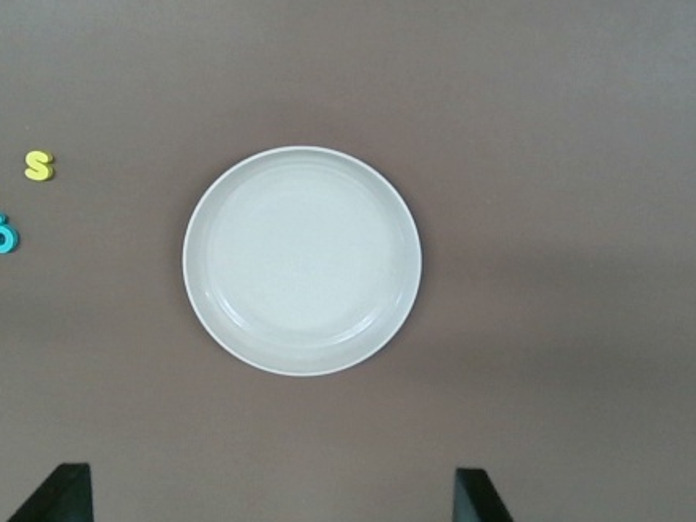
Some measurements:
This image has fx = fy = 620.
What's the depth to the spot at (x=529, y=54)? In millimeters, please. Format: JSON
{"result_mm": 498}
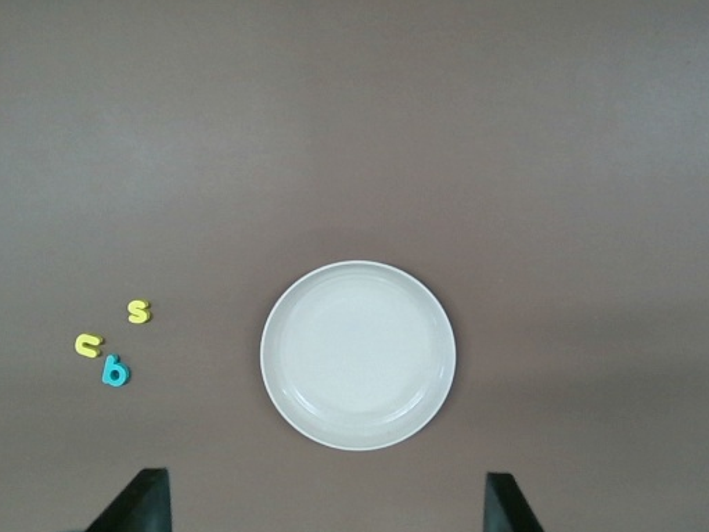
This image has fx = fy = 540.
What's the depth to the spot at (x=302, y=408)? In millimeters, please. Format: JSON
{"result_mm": 565}
